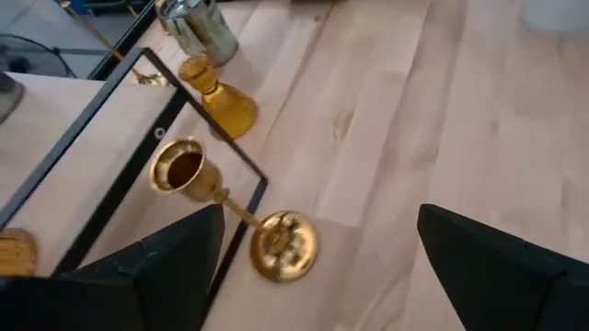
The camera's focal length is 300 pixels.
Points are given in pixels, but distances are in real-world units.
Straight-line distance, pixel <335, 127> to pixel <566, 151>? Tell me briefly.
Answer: Somewhere around 21.0 centimeters.
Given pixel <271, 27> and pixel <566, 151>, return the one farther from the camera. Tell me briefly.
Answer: It would be pixel <271, 27>.
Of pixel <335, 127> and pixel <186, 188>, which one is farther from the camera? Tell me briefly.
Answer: Pixel <335, 127> is farther.
